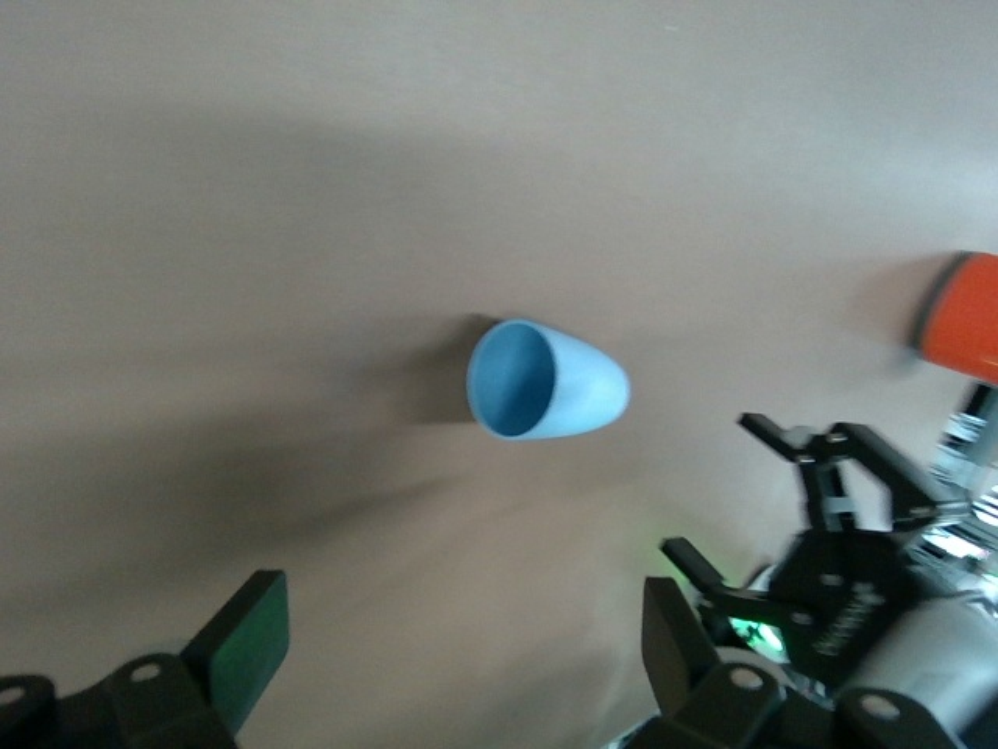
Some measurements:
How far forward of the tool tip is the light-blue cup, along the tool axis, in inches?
11

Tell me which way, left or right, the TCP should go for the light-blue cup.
right

